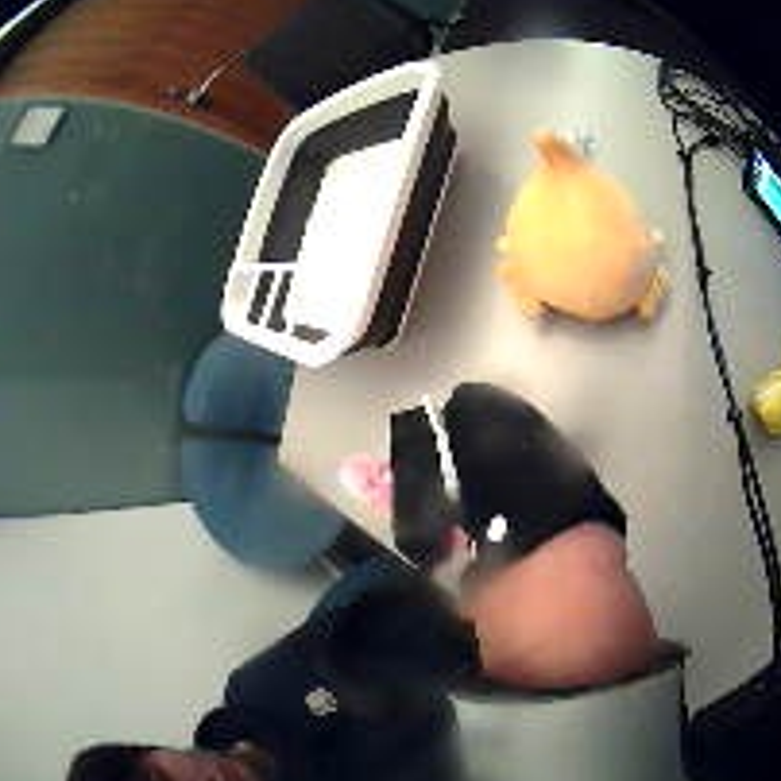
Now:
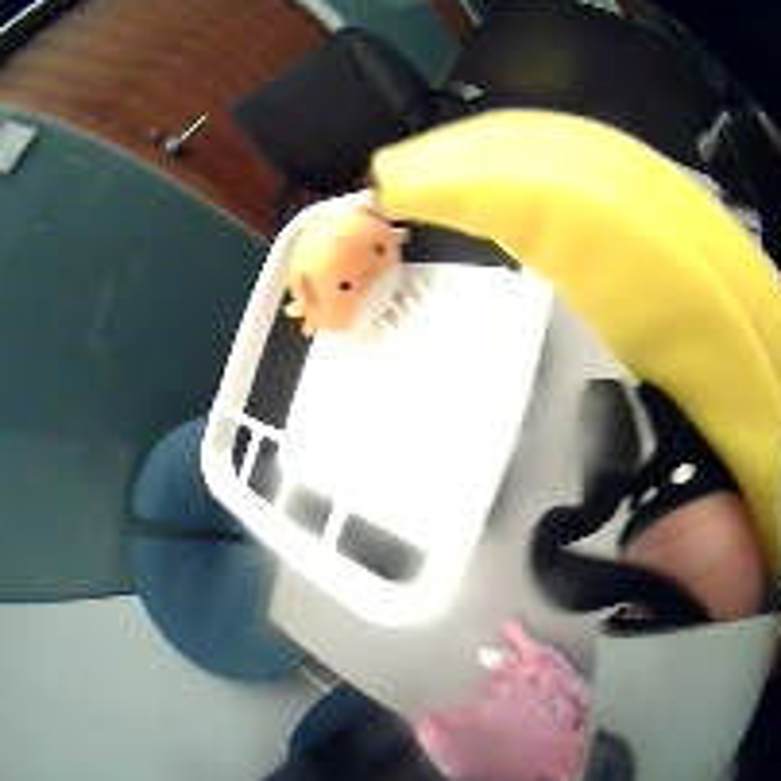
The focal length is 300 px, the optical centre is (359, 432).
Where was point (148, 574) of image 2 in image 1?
[198, 478]
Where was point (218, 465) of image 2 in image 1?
[237, 314]
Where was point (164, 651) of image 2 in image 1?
[210, 548]
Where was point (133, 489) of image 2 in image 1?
[182, 402]
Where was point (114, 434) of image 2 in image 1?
[164, 351]
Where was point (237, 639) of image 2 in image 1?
[273, 530]
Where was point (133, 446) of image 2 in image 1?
[179, 365]
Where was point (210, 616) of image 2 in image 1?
[251, 511]
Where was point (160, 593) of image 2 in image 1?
[207, 492]
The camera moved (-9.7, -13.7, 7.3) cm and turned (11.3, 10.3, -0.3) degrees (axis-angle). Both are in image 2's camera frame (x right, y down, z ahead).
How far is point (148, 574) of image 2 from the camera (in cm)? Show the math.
In image 1: (198, 478)
Lens distortion: too large to triangulate
Depth by eye: about 89.9 cm
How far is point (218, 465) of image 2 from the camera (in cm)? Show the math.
In image 1: (237, 314)
Lens distortion: too large to triangulate
Depth by eye: about 33.6 cm
